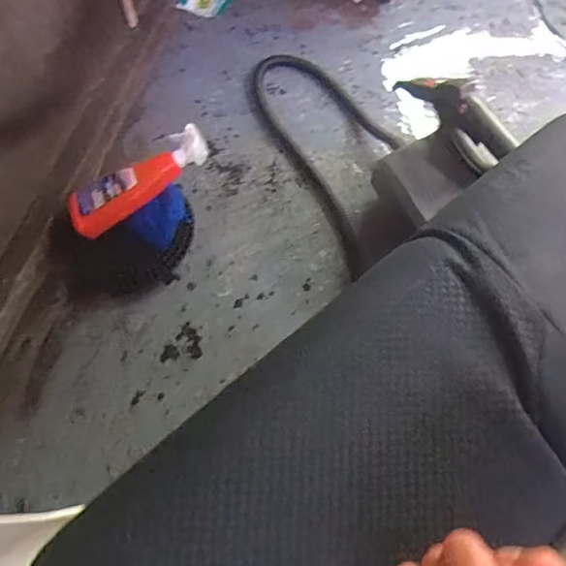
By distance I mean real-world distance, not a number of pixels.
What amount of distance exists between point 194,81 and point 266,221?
427 mm

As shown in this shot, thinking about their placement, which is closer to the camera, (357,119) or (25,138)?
(25,138)

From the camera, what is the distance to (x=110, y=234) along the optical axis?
1074mm

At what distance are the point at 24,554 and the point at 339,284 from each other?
74.7 cm

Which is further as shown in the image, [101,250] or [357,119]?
[357,119]

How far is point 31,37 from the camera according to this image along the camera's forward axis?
98.2cm

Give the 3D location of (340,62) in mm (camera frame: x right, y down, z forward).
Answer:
(144, -552, 1375)

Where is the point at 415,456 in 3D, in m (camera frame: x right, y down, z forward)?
(0.099, 0.130, 0.409)

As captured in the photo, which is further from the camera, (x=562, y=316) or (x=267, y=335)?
(x=267, y=335)

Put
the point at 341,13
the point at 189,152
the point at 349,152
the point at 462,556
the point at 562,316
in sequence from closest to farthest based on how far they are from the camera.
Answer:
the point at 462,556, the point at 562,316, the point at 189,152, the point at 349,152, the point at 341,13

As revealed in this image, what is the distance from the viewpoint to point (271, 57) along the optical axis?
1.37 metres

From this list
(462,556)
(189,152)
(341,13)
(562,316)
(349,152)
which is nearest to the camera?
(462,556)

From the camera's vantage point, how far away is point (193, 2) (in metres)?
1.42

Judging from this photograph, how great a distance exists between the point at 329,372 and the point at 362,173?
2.826ft

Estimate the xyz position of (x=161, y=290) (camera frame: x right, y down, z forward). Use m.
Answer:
(-0.241, 0.014, 1.090)

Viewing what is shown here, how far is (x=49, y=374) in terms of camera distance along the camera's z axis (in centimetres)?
101.6

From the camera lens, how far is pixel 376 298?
463 millimetres

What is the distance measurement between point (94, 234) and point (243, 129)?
439mm

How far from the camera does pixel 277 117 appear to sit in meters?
1.31

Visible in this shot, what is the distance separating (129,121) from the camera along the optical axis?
123.7 cm

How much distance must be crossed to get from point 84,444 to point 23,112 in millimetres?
632

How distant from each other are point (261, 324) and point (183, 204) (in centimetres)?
30.4

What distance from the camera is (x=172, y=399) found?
100.1 centimetres
